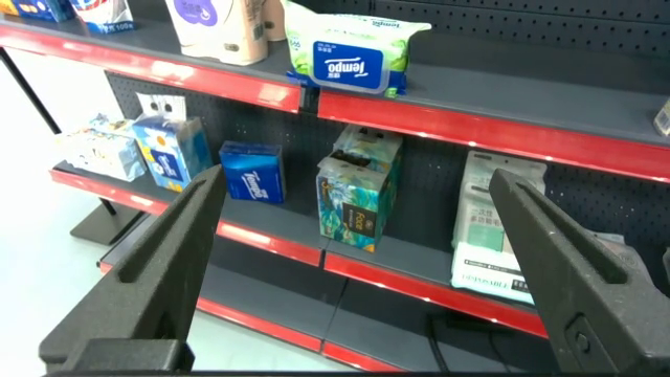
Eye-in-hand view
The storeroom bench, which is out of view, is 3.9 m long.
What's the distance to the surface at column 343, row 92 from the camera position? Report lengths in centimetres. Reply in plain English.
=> The camera is 48.5 cm from the surface at column 343, row 92.
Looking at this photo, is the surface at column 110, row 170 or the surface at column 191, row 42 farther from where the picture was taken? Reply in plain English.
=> The more distant is the surface at column 110, row 170.
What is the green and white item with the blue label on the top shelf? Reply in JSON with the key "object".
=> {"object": "pack of Tempo wipes"}
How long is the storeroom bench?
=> The storeroom bench is 3.9 m long.
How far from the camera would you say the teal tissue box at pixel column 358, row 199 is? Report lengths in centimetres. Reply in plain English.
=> I'd estimate 65.6 cm.
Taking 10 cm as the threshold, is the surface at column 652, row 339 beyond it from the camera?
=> no
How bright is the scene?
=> Brightly lit
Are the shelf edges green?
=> No, the shelf edges are red.
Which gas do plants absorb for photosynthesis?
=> Carbon dioxide
